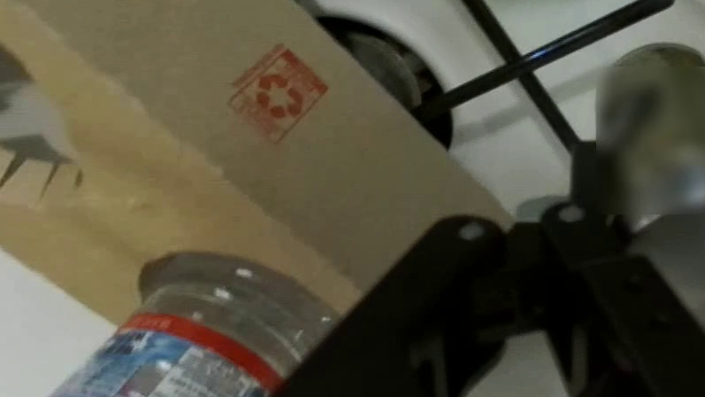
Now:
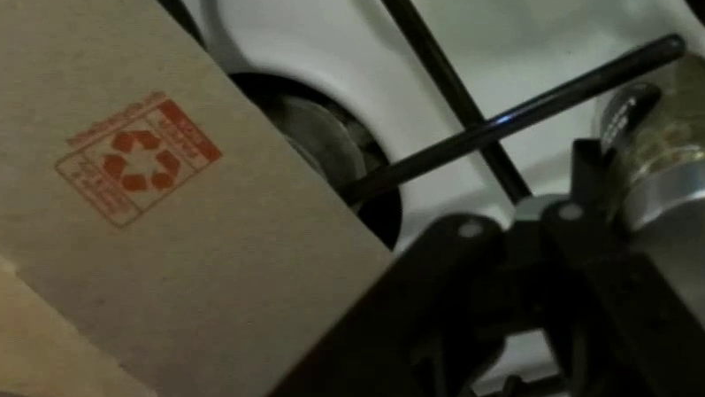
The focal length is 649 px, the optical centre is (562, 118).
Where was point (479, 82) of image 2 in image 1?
[512, 19]
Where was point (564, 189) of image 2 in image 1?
[582, 105]
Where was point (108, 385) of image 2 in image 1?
[283, 248]
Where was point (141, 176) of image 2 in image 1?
[280, 107]
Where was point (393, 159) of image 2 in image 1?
[444, 85]
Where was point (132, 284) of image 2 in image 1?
[288, 182]
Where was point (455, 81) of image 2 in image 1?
[497, 26]
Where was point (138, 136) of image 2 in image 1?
[273, 78]
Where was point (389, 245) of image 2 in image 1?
[446, 149]
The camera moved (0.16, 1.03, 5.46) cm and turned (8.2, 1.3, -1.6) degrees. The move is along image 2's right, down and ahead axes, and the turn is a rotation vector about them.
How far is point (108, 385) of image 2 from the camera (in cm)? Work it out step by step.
Same point in image 1: (283, 248)
Lens distortion: small
Without the rotation = (283, 248) rotated by (-8.2, -1.3, 1.6) degrees = (249, 341)
Disparity in x = 249 - 108 = 141 px
Pixels from centre = 249 - 562 = -313 px
Depth = (focal length * move right - pixels from centre * move ahead) / disparity = (649 * 0.16 - (-313) * 5.46) / 141 = (103.84 - (-1708.98)) / 141 = 1812.82 / 141 = 12.9 cm
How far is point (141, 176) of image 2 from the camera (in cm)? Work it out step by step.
Same point in image 1: (280, 107)
Lens distortion: small
Without the rotation = (280, 107) rotated by (-8.2, -1.3, 1.6) degrees = (259, 192)
Disparity in x = 259 - 141 = 118 px
Pixels from centre = 259 - 562 = -303 px
Depth = (focal length * move right - pixels from centre * move ahead) / disparity = (649 * 0.16 - (-303) * 5.46) / 118 = (103.84 - (-1654.38)) / 118 = 1758.22 / 118 = 14.9 cm
